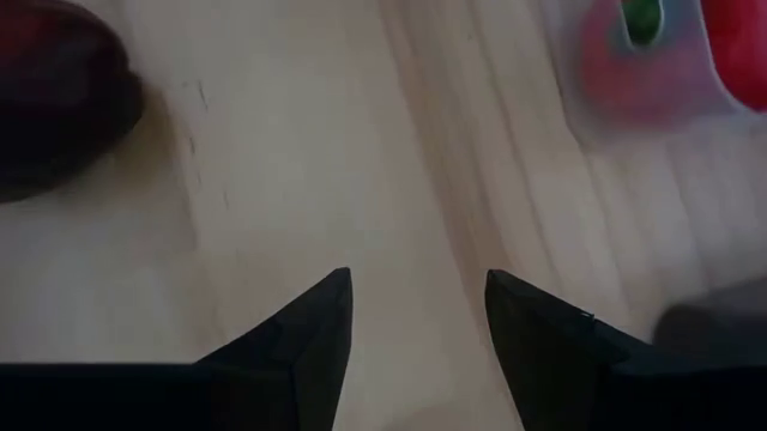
what's the side-to-side gap from the fingers to the mid-table apple at x=48, y=96
[a] 12 cm to the right [b] 12 cm to the left
Answer:
b
how far is the mid-table apple at x=48, y=96 in front of gripper along the direction its pointing
[a] 1 cm [b] 6 cm [c] 3 cm
Answer:
c
In the camera on the hand, the mid-table apple at x=48, y=96 is how much up or down from the gripper center line?
[a] 5 cm down [b] 5 cm up
Answer:
b
